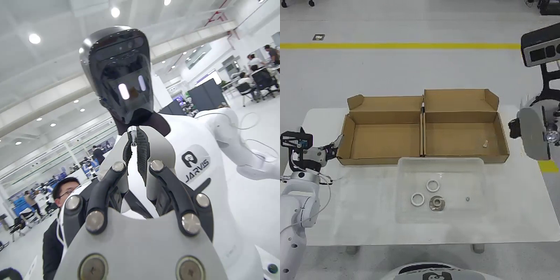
Q1. I'm trying to figure out if the spot at pixel x=245, y=11 or the spot at pixel x=217, y=13 is closer to the camera. Which? Tell me briefly.
A1. The spot at pixel x=245, y=11, by the look of it.

Q2. Judging from the image, how far is the small silver threaded bolt at x=133, y=139 from the spot at pixel x=97, y=17? Tell me briefly.
A2. My estimate is 4.35 m.

Q3. How far does the small silver threaded bolt at x=133, y=139 lie from the point of view of this shot? Tell me briefly.
A3. Maybe 0.13 m.

Q4. Estimate the camera's range to the spot at pixel x=254, y=222. Tell me briefly.
A4. It's 1.09 m away.

Q5. I want to know how far the spot at pixel x=229, y=164 is from the camera. Tell me briefly.
A5. Roughly 2.15 m.

Q6. Checking: how far is the spot at pixel x=97, y=17 from my camera right now? Tell me briefly.
A6. 2.98 m, roughly.

Q7. Tell me the distance between the camera and the spot at pixel x=197, y=95. Tell me briefly.
A7. 3.65 m.

